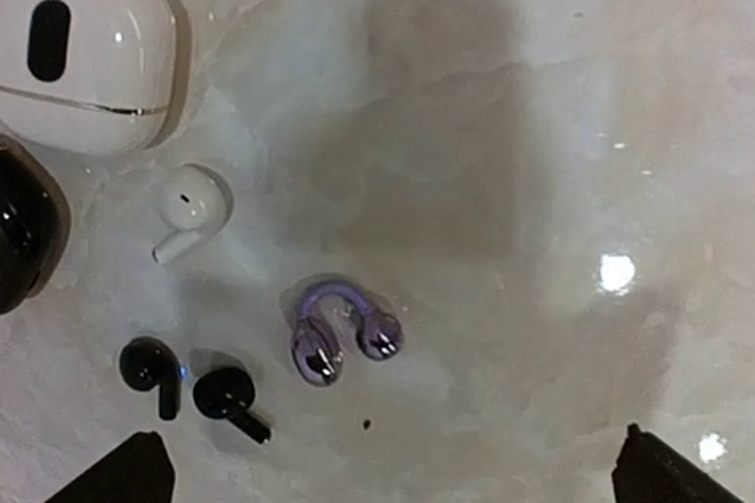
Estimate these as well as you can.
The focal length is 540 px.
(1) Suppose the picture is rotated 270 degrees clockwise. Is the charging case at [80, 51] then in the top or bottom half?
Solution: Bottom.
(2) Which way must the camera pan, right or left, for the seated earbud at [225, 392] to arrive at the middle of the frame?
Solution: Left.
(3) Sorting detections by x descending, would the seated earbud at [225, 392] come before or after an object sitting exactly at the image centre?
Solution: After.
